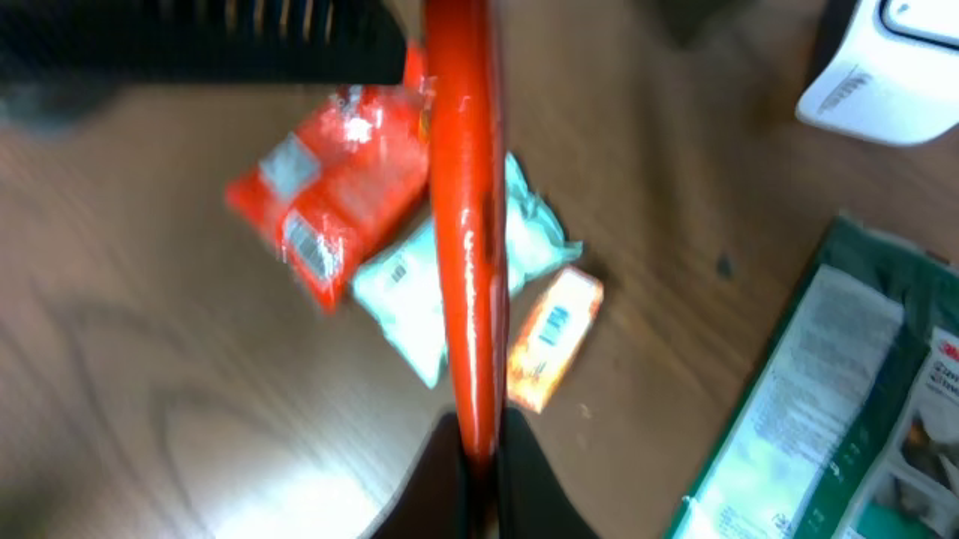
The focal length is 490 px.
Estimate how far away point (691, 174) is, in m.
0.330
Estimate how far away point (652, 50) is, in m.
0.352
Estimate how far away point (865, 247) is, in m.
0.312
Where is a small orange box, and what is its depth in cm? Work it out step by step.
Location: (561, 319)
Endpoints: (524, 323), (575, 351)
Size in the image = √((575 − 524)² + (351 − 323)²) = 58 px
Real size ≈ 3.1 cm
Depth = focal length × real size ÷ size in the image = 490 × 3.1 ÷ 58 = 26.2 cm
